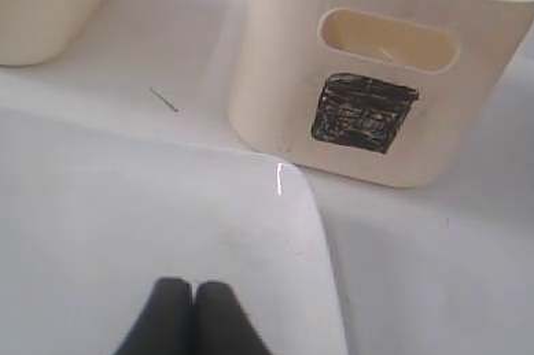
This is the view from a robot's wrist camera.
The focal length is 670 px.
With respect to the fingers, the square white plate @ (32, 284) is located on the left.
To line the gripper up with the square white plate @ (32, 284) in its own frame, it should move 2.5 inches left and 3.0 inches down.
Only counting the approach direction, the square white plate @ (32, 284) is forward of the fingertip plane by 5.4 inches.
